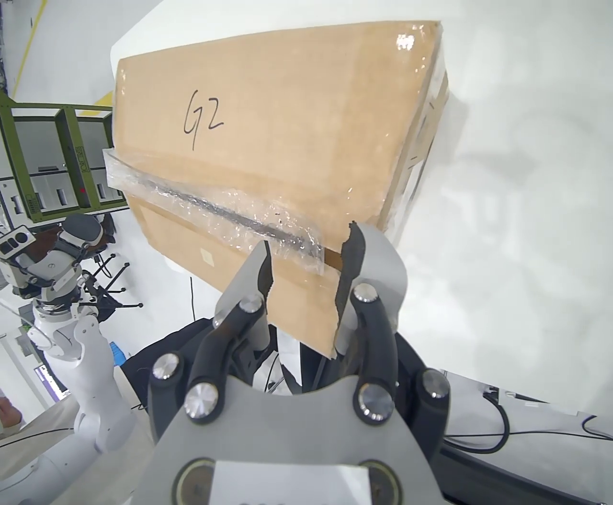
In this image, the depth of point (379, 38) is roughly 9.7cm.
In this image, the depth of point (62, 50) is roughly 197.2cm.
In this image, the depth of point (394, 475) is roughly 4.9cm.
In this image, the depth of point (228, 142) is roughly 15.1cm.
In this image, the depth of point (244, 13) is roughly 30.0cm.
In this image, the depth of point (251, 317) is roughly 8.3cm.
